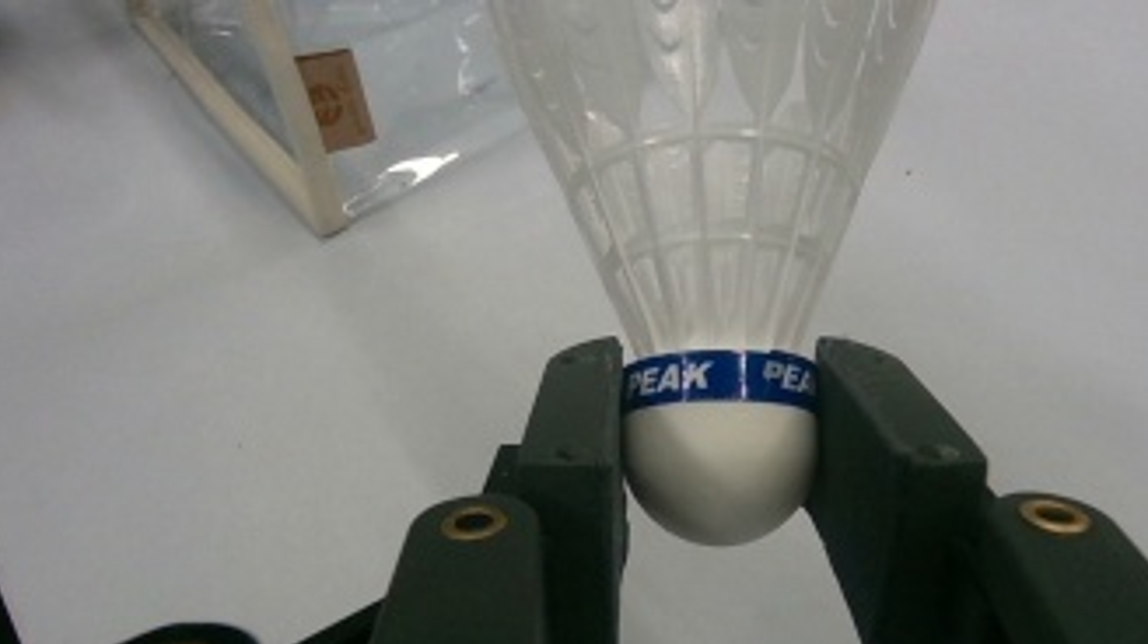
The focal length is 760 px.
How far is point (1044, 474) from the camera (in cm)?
19.9
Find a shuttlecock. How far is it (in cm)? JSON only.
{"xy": [719, 246], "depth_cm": 9.7}
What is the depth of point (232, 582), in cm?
20.0
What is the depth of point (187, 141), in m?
0.308
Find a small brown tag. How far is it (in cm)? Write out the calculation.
Pixel: (334, 99)
Edge pixels: (323, 53), (349, 144)
Size in the image = √((349 − 323)² + (144 − 53)²) = 95 px
Physical size ≈ 2.8 cm
Depth = focal length × physical size / size in the image = 760 × 2.8 / 95 = 22.4 cm
